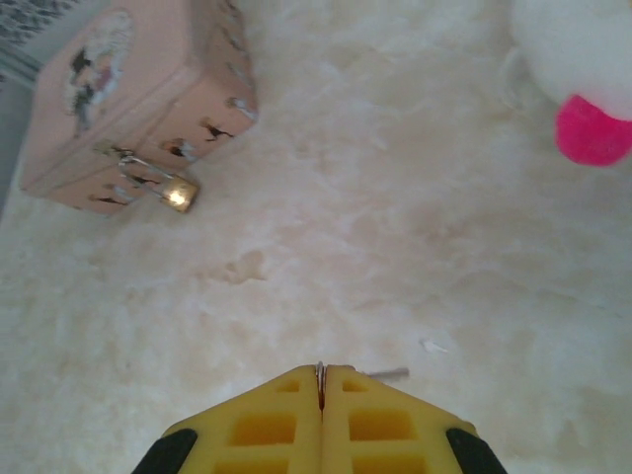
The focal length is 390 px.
- Could you check which is nearer to the camera, point (x=236, y=135) or point (x=506, y=434)?
= point (x=506, y=434)
- Report the depth value at point (x=285, y=276). Give it in centimetres. Digits only.
= 29.7
- Estimate the distance between the camera and point (x=134, y=254). Give it in centimetres. Digits only.
= 40.3
- I need the actual distance from point (x=236, y=135) to point (x=409, y=420), not the on-screen one. Give it in centimetres. Digits only.
= 34.6
- Is the gap between the camera and point (x=173, y=139) smaller than 60 cm? Reply YES or NO.
= YES
